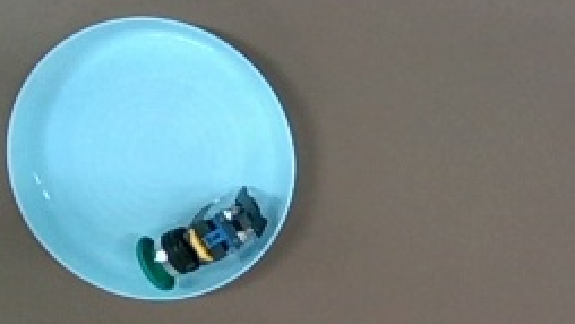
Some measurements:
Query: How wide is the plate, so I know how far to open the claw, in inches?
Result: 7.3 in
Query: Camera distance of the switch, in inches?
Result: 22.0 in
